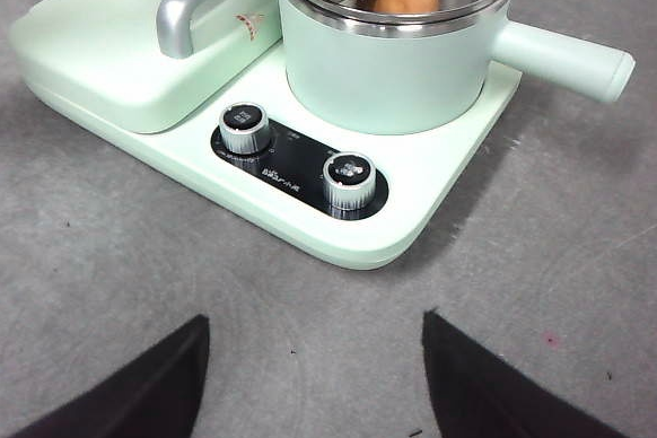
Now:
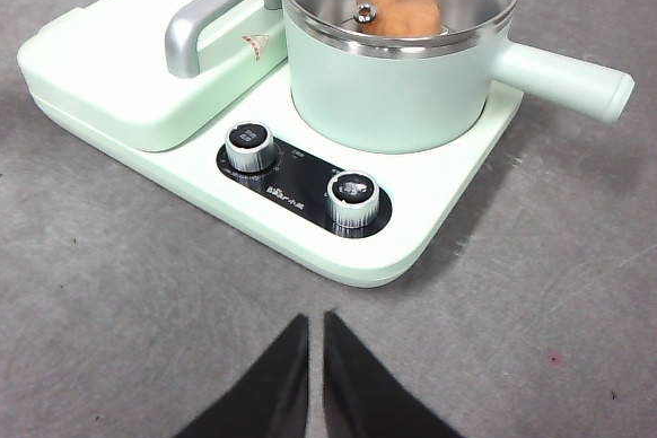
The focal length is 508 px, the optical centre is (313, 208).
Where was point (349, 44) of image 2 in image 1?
[345, 22]
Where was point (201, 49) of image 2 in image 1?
[194, 28]
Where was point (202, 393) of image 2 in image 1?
hidden
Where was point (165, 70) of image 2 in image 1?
[157, 51]
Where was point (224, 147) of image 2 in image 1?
[218, 128]
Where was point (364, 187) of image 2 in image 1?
[360, 169]
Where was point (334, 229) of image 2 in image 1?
[330, 211]
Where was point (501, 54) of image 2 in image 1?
[500, 34]
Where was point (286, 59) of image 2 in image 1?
[281, 39]
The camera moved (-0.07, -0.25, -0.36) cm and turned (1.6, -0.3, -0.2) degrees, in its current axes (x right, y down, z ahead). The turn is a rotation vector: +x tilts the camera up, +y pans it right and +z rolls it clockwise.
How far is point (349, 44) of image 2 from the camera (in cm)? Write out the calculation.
Match in image 1: (345, 22)
Lens distortion: small
Without the rotation = (345, 22) rotated by (-1.6, 0.3, 0.2) degrees = (348, 38)
Shift in y = 38 − 44 = -6 px, too small to triangulate
Depth ≈ 30.5 cm
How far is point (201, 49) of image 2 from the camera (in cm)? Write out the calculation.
Match in image 1: (194, 28)
Lens distortion: small
Without the rotation = (194, 28) rotated by (-1.6, 0.3, 0.2) degrees = (199, 44)
Shift in y = 44 − 49 = -5 px, too small to triangulate
Depth ≈ 37.7 cm
